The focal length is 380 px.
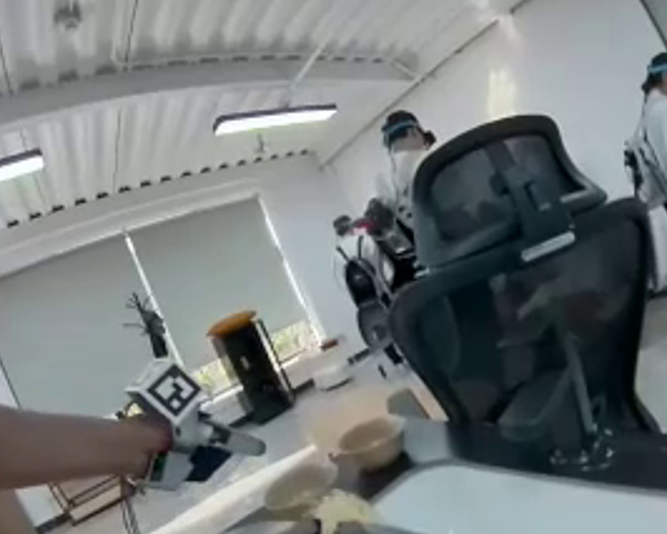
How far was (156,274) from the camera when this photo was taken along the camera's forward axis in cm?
385.9

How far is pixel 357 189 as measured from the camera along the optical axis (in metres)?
4.789

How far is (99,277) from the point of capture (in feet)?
11.608

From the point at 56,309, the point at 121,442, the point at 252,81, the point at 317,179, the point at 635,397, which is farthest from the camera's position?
the point at 317,179

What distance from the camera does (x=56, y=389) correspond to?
3.027 meters

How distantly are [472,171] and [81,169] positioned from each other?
354.2 cm

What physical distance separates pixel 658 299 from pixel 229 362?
13.020ft

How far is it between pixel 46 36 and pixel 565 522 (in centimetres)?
272.5

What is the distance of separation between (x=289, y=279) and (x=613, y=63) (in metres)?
3.841

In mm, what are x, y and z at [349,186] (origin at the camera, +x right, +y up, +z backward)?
(208, 1035, -4885)

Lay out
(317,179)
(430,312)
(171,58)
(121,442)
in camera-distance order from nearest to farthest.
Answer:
1. (121,442)
2. (430,312)
3. (171,58)
4. (317,179)

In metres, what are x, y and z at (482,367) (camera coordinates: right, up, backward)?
(0.255, -0.165, -0.599)

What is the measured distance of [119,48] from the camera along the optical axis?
2072mm

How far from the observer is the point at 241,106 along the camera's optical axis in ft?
11.176

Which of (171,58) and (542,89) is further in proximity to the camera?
(542,89)

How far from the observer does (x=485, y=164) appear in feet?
1.903

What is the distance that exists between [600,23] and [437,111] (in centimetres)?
169.6

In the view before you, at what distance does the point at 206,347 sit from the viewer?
3894 millimetres

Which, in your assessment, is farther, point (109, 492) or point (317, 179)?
point (317, 179)

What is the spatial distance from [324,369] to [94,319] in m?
2.407

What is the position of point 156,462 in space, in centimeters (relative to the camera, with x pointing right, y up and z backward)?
(-22.0, -23.3, -39.6)

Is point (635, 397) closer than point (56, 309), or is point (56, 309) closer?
point (635, 397)

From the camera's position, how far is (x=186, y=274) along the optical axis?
13.163 ft
